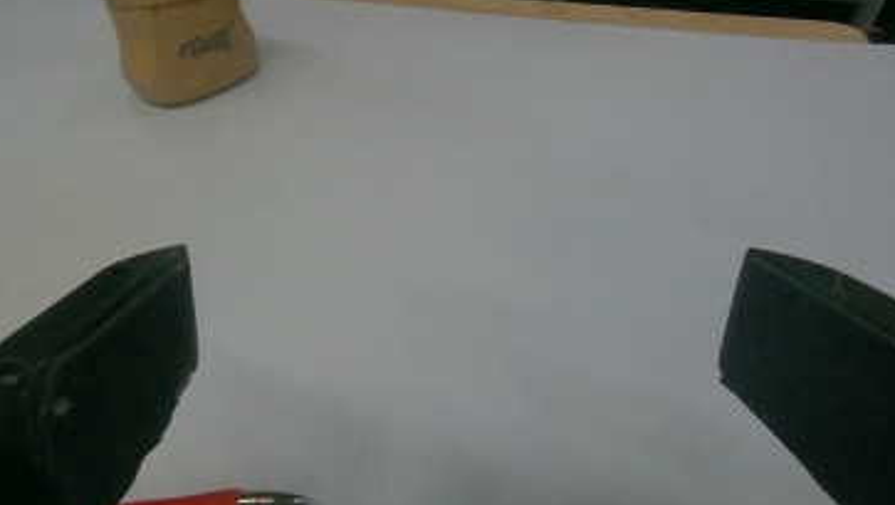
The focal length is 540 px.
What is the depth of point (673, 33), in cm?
36.0
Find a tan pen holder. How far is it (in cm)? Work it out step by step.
Location: (181, 28)
Opposite edges: (120, 38), (239, 2)
Span in the image = √((239 - 120)² + (38 - 2)²) = 124 px
True span ≈ 7.1 cm
Distance = focal length · true span / span in the image = 540 · 7.1 / 124 = 30.9 cm
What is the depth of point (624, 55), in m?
0.341
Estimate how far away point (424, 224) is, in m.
0.232
